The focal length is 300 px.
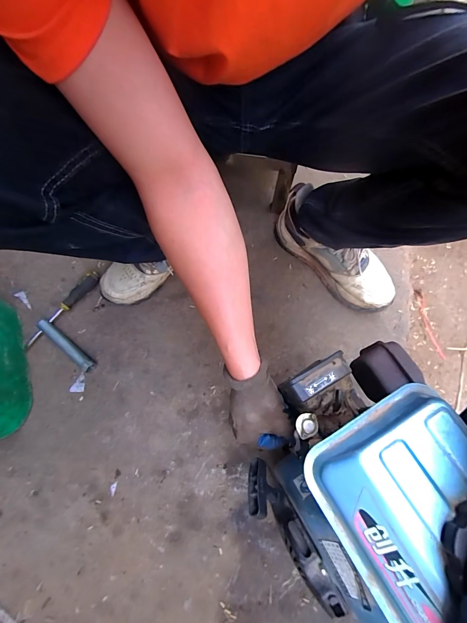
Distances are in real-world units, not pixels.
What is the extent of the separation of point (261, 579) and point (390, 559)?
1.205ft

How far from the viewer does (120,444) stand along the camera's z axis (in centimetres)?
53.5

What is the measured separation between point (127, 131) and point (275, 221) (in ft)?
1.56

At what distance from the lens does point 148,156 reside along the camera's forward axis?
0.26m

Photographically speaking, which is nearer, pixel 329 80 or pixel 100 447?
pixel 329 80

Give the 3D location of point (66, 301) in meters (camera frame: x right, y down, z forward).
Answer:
(-0.336, -0.021, 0.605)

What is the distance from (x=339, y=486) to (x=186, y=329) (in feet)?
1.41

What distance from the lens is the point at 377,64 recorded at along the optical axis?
321 millimetres

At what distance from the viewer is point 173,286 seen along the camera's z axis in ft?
2.08

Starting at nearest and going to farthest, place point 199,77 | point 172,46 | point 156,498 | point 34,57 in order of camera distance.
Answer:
point 34,57 → point 172,46 → point 199,77 → point 156,498

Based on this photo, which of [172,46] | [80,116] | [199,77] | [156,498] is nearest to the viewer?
[80,116]

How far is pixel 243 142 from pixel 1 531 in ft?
2.40

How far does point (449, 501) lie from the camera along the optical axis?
210 mm

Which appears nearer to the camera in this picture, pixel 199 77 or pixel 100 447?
pixel 199 77

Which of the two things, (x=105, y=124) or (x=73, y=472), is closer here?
(x=105, y=124)

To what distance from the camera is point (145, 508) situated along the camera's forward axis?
505 millimetres

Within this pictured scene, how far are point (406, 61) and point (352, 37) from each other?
9.5cm

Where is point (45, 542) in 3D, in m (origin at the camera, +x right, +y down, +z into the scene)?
(-0.310, 0.380, 0.494)

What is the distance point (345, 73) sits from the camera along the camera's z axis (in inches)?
13.56

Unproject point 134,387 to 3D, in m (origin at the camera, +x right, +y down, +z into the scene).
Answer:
(-0.186, 0.143, 0.566)

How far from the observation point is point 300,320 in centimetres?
61.2

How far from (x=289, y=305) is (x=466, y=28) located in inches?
17.32

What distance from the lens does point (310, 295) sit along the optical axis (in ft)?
2.06
